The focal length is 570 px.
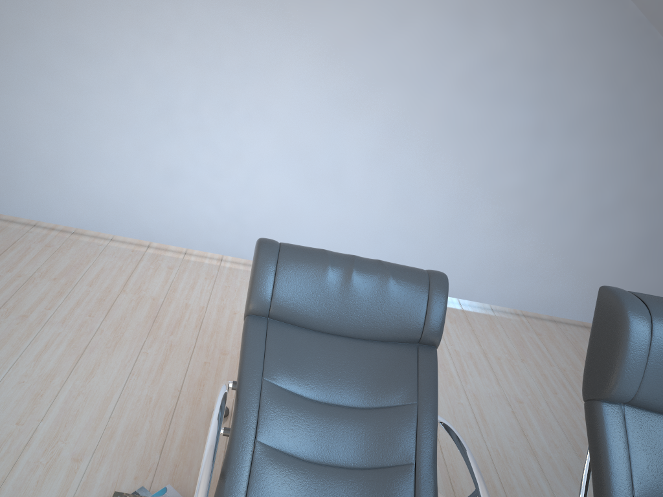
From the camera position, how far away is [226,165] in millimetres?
3712

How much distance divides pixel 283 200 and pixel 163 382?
154 cm

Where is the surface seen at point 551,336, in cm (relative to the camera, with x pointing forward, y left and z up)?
(406, -155, -62)

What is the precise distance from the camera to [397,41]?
3441 millimetres

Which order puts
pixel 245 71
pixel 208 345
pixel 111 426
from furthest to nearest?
pixel 245 71 > pixel 208 345 > pixel 111 426

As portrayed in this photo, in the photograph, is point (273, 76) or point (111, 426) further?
point (273, 76)

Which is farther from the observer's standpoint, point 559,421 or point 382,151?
point 382,151

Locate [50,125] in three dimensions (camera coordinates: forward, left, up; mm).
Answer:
(3561, 1745, 765)

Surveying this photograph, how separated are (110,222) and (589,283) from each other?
3398mm

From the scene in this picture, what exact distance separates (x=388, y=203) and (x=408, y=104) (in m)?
0.66

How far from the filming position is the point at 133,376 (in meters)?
2.70

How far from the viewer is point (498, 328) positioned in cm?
399

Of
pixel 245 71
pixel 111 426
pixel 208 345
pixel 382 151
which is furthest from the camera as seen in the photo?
pixel 382 151

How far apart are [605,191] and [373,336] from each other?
8.45 ft

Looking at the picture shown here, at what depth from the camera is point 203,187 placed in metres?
3.76

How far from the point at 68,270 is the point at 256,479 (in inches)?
88.2

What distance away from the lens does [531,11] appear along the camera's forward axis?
340 centimetres

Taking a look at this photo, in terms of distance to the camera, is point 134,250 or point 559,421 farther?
point 134,250

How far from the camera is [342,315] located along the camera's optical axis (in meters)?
2.07

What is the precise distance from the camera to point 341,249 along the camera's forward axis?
3.99 metres

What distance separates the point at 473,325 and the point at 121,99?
8.91 ft

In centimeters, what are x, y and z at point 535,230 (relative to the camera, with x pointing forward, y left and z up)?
(399, -141, 12)

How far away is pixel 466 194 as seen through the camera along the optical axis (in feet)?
12.7
